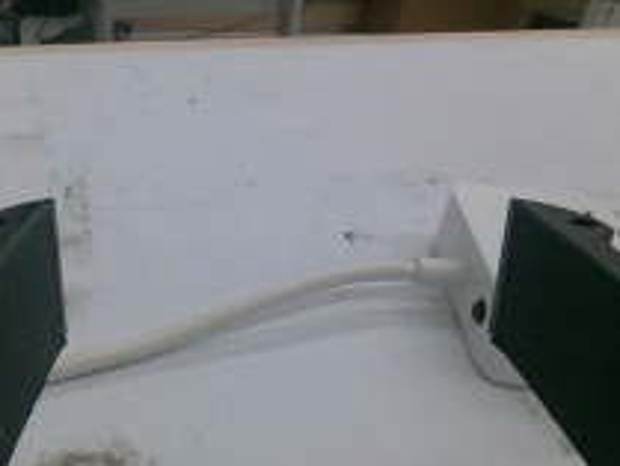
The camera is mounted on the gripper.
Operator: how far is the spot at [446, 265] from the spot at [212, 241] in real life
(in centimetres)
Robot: 9.4
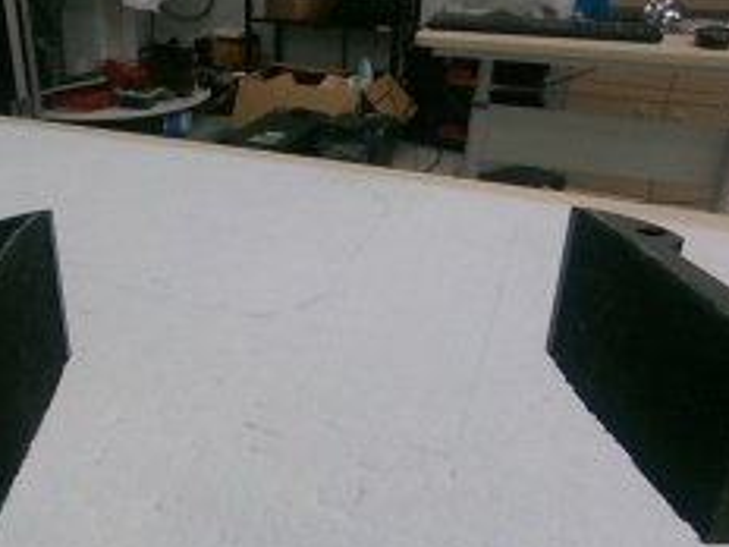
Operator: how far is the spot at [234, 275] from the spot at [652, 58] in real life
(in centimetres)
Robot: 117.0
